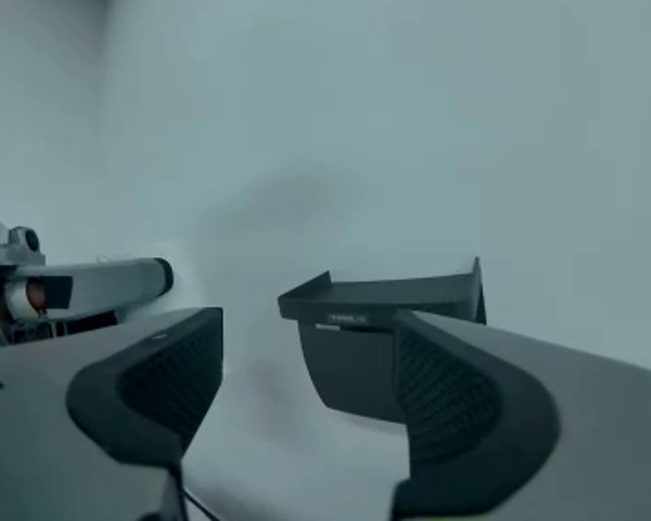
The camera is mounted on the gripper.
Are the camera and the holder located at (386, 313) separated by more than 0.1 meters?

yes

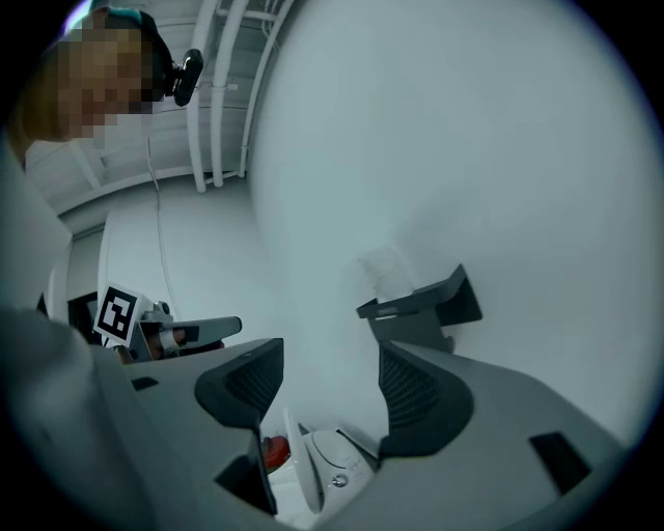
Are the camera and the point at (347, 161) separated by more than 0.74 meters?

no

